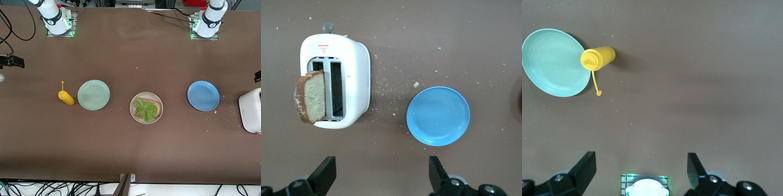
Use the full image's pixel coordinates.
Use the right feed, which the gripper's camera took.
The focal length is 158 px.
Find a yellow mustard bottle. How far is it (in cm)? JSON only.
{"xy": [597, 58], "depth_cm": 33.8}
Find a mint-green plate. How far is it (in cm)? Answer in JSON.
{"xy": [550, 61], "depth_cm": 47.4}
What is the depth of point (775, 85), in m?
0.507
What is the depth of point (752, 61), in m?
0.478
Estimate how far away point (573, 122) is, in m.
0.561
